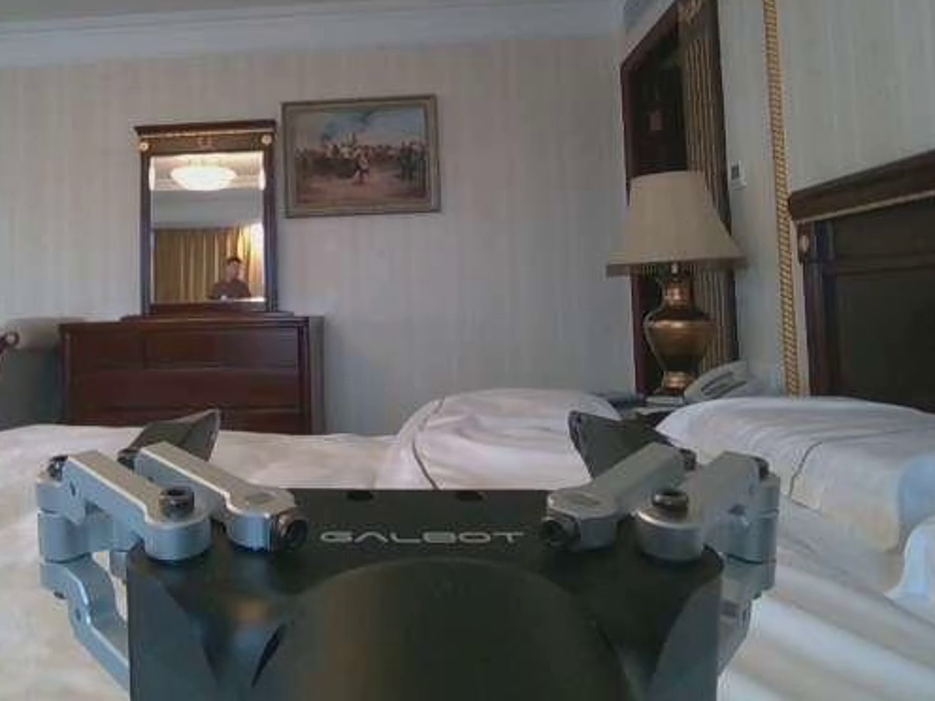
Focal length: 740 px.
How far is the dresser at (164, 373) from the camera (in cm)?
330.4
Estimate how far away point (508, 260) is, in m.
3.590
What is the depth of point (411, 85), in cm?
368.3
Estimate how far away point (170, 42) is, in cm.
378.9
